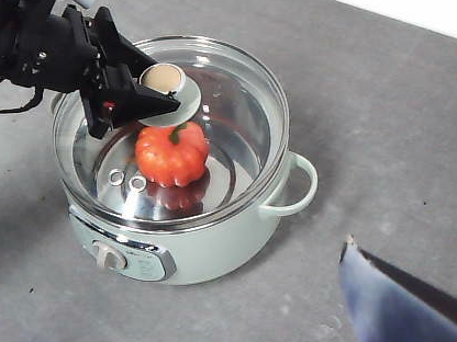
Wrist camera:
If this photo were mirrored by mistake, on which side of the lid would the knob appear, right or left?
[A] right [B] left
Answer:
A
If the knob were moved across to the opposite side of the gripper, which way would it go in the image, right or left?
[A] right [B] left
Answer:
A
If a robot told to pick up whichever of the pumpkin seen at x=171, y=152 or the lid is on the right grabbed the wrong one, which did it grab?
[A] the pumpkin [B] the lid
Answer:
A
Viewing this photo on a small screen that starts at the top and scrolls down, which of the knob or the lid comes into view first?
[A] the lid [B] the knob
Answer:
A
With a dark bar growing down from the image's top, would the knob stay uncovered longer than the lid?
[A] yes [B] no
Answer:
A
